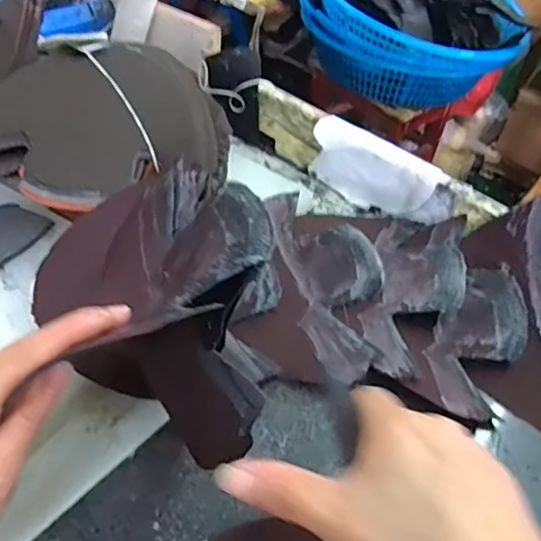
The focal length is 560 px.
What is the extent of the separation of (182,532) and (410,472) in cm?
19.4

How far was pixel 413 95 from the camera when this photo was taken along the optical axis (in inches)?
48.50

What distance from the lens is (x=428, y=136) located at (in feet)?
4.71

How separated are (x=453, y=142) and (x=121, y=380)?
146.4 cm

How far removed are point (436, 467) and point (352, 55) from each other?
115.7 cm

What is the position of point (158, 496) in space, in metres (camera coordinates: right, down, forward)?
(-0.073, 0.146, 0.371)

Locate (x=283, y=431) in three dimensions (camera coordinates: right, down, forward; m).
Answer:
(0.009, 0.115, 0.411)

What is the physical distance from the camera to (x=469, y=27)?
1.22m

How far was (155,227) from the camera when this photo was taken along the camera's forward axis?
1.236ft

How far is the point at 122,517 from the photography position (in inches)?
14.20

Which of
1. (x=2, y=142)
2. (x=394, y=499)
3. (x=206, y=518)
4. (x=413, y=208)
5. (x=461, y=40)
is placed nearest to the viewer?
(x=394, y=499)

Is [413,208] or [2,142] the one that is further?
[413,208]

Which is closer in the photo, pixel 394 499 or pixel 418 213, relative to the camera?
pixel 394 499

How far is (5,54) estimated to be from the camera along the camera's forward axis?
1.711 ft

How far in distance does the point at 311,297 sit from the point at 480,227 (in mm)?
185

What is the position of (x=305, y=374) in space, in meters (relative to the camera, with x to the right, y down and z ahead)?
(0.026, 0.078, 0.430)

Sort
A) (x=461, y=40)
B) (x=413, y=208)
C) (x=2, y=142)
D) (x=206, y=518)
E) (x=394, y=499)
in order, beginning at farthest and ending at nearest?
(x=461, y=40) > (x=413, y=208) > (x=2, y=142) > (x=206, y=518) > (x=394, y=499)

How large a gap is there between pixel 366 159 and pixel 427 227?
0.09m

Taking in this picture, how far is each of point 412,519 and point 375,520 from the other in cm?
1.3

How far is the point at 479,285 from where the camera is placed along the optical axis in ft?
1.68

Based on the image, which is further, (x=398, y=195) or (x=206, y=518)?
(x=398, y=195)

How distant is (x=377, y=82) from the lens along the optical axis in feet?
4.09

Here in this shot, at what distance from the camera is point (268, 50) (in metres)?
2.11
